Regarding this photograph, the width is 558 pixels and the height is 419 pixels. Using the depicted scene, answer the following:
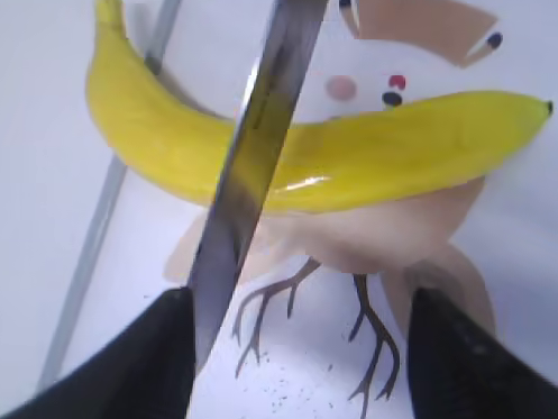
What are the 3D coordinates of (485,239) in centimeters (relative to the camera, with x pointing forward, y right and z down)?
(21.8, 8.2, 1.2)

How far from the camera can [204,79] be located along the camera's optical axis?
0.787ft

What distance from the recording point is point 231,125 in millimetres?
211

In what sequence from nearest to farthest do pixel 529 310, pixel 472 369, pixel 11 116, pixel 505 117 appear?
pixel 472 369
pixel 505 117
pixel 529 310
pixel 11 116

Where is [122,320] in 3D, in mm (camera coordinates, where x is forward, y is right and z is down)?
(243, -67, 48)

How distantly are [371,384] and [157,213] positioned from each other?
4.49 inches

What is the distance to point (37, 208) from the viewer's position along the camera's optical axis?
25.7cm

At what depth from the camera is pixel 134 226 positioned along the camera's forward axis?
0.800 feet

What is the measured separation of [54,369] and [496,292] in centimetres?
18.9

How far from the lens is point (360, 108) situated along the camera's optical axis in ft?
0.745

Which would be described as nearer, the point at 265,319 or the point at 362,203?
the point at 362,203

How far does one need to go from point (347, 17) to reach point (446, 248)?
0.104 m

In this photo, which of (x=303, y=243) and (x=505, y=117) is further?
(x=303, y=243)

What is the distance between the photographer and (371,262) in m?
0.225

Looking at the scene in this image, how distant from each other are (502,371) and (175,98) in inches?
7.49

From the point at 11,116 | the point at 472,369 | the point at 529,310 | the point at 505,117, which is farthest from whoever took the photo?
the point at 11,116

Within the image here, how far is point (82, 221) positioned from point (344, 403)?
0.137 metres

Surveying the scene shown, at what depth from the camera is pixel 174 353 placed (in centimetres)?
10.3

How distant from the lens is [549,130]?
215 mm

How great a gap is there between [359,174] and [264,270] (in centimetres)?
6.5

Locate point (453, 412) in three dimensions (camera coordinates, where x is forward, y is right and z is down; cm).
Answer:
(9.4, 2.9, 3.4)

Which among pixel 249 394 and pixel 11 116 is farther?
pixel 11 116

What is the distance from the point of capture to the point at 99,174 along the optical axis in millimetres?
250
